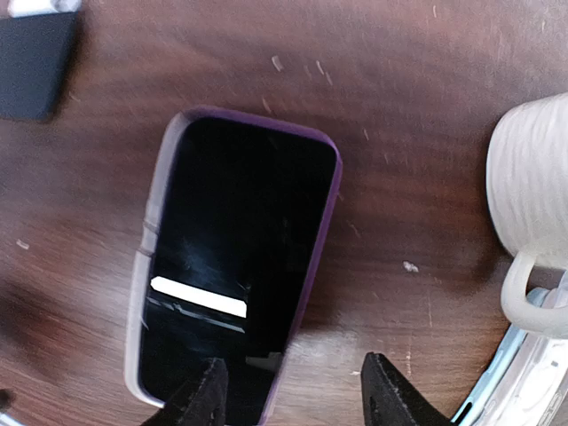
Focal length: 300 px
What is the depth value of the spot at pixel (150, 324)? 127 mm
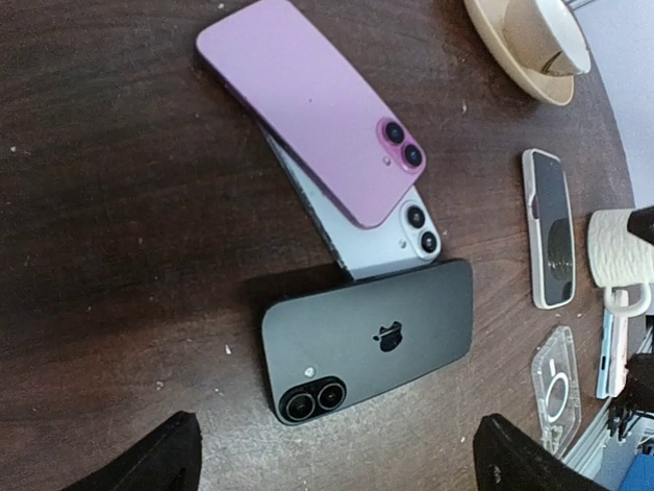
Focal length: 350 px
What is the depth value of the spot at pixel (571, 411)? 315 mm
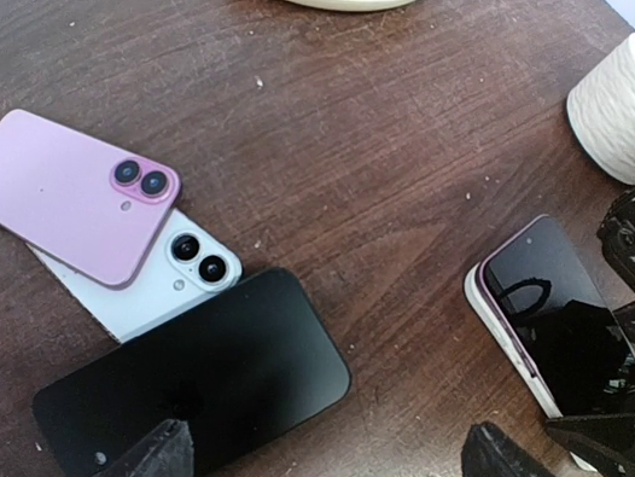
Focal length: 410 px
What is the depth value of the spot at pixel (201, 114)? 237 mm
